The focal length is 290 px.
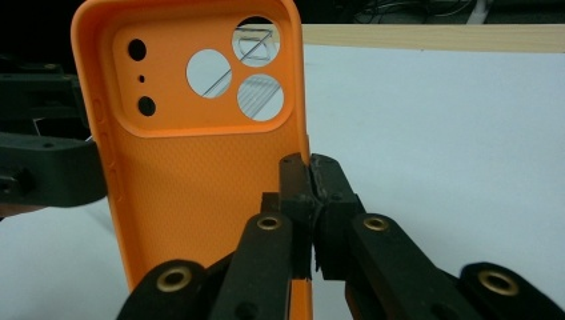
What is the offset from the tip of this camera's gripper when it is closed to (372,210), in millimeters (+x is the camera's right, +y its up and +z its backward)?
(68, -36, -133)

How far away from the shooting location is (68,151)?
105 mm

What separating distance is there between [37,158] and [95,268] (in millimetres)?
229

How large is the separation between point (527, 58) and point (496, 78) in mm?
42

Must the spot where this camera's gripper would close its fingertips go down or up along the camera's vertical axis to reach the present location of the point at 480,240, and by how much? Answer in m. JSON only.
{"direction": "down", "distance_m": 0.052}

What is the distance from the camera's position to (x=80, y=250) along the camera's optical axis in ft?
1.029

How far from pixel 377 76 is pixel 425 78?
0.177 feet

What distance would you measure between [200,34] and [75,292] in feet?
1.015

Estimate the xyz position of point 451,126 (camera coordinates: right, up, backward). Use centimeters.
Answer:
(16.2, 3.2, -27.6)

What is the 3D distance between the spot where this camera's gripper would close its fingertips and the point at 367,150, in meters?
0.191

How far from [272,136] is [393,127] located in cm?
23.3

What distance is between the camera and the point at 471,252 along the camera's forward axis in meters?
0.203

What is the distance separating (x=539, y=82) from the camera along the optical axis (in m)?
0.278

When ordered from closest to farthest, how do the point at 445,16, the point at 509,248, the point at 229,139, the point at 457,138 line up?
the point at 229,139 → the point at 509,248 → the point at 457,138 → the point at 445,16

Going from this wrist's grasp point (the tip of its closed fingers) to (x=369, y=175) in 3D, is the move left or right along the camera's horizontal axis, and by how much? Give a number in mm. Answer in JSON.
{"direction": "right", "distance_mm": 72}

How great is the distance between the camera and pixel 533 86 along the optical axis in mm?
277

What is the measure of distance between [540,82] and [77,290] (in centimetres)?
49.2

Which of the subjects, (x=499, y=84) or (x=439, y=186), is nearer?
(x=439, y=186)

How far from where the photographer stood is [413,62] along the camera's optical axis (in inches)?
13.88

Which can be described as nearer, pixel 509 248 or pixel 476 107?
pixel 509 248

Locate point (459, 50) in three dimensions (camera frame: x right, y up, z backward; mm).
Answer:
(228, 141, -371)

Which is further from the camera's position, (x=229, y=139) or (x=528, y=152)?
(x=528, y=152)

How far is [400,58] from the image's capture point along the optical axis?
14.37 inches

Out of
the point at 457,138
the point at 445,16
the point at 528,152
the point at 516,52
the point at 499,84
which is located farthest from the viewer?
the point at 445,16

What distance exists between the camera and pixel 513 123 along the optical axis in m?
0.257

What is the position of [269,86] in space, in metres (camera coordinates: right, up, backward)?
(-0.017, 0.103, -0.408)

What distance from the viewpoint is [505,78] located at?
0.294 metres
